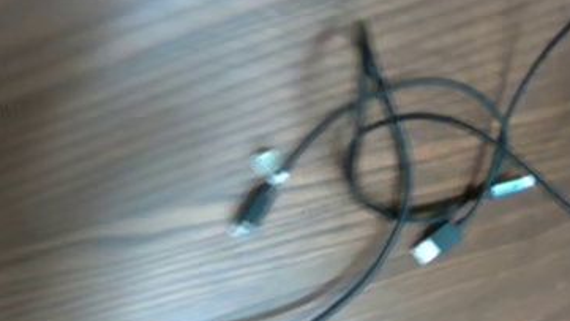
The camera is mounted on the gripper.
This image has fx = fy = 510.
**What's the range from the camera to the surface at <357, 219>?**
Around 30.3cm.

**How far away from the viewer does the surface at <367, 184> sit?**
Around 29.9cm.

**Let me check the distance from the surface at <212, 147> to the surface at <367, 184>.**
Around 9.3cm.

